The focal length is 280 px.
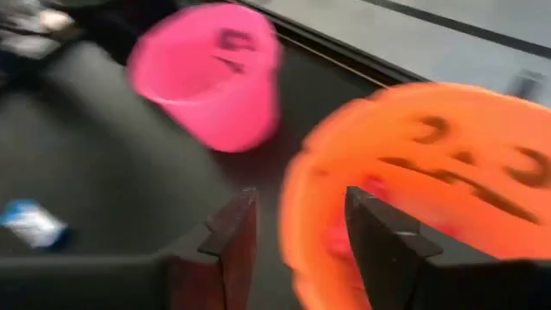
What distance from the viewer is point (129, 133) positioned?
0.41m

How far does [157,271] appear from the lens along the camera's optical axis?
34mm

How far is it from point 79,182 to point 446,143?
1.415 ft

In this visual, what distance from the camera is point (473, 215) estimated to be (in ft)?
0.69

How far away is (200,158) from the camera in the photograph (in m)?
0.36

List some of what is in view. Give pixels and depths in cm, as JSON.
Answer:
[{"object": "orange basket", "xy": [451, 172], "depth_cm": 21.1}]

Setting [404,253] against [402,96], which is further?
[402,96]

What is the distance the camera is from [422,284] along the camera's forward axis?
0.06m

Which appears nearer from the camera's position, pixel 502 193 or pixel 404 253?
pixel 404 253

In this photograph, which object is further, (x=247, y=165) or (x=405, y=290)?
(x=247, y=165)

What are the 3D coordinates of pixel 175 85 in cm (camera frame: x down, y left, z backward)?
(-8.4, 12.2, -34.4)

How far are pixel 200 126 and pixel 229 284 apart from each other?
0.26m

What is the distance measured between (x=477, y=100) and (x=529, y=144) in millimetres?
41

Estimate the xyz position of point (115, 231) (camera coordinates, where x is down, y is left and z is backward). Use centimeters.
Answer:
(9.0, 19.0, -33.5)

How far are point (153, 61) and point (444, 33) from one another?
1648mm

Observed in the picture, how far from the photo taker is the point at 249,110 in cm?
29.4

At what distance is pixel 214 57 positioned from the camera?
1.203ft

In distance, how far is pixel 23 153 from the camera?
0.43m
